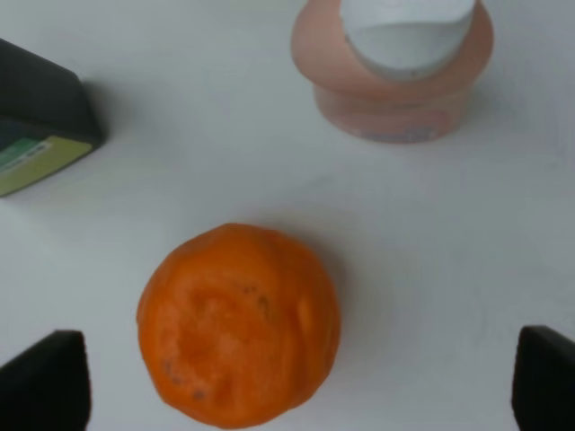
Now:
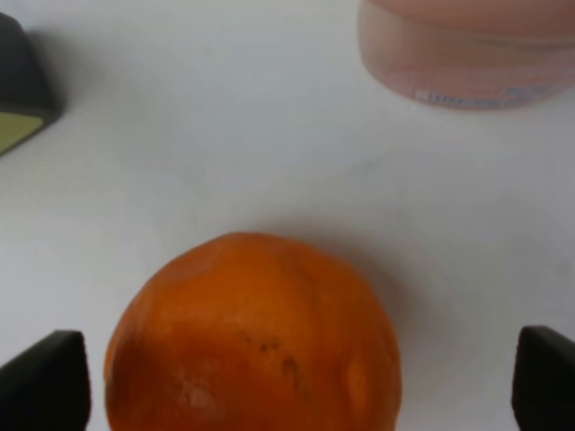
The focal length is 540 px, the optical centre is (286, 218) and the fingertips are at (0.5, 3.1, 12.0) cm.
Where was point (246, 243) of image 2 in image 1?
[237, 228]
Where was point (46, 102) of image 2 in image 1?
[94, 133]
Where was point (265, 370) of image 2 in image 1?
[246, 304]
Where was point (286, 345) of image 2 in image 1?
[261, 289]
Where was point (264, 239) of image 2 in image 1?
[250, 227]
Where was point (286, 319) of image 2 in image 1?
[261, 273]
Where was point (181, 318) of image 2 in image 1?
[193, 274]
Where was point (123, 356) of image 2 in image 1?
[152, 302]
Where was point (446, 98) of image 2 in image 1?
[372, 136]
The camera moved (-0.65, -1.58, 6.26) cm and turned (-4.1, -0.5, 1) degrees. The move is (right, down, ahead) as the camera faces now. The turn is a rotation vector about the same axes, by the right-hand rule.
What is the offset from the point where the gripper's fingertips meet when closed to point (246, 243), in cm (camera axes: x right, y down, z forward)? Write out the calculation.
Match in image 1: (237, 228)
Lens distortion: small
Corrected for the turn = (237, 228) rotated by (4.1, 0.5, -1) degrees = (242, 190)
Disparity in y = 190 − 243 = -53 px
Pixels from centre = 190 − 218 = -28 px
Depth = (focal length × move down − pixels from centre × move ahead) ÷ disparity = (540 × (-1.58) − (-28) × 6.26) ÷ (-53) = (-853.2 − (-175.28)) ÷ (-53) = -677.92 ÷ (-53) = 12.8 cm
Right of the camera = (x − centre x) × depth ÷ focal length = (246 − 286) × 12.8 ÷ 540 = -0.9 cm
Down from the camera = (y − centre y) × depth ÷ focal length = (243 − 218) × 12.8 ÷ 540 = 0.6 cm
Offset = (right, down, depth) − fingertips = (-0.9, 0.6, 12.8) − (0.5, 3.1, 12.0) = (-1.4, -2.5, 0.8) cm
Is that point where the fingertips would close? no
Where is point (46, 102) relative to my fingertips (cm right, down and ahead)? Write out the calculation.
Match in image 1: (94, 133)
Lens distortion: small
Corrected for the turn = (94, 133) rotated by (4.1, 0.5, -1) degrees = (95, 97)
Disparity in x = 95 − 46 = 49 px
Pixels from centre = 95 − 286 = -191 px
Depth = (focal length × move right − pixels from centre × move ahead) ÷ disparity = (540 × (-0.65) − (-191) × 6.26) ÷ 49 = (-351 − (-1195.66)) ÷ 49 = 844.66 ÷ 49 = 17.2 cm
Right of the camera = (x − centre x) × depth ÷ focal length = (46 − 286) × 17.2 ÷ 540 = -7.6 cm
Down from the camera = (y − centre y) × depth ÷ focal length = (102 − 218) × 17.2 ÷ 540 = -3.7 cm
Offset = (right, down, depth) − fingertips = (-7.6, -3.7, 17.2) − (0.5, 3.1, 12.0) = (-8.1, -6.8, 5.2) cm
Is that point where the fingertips would close? no
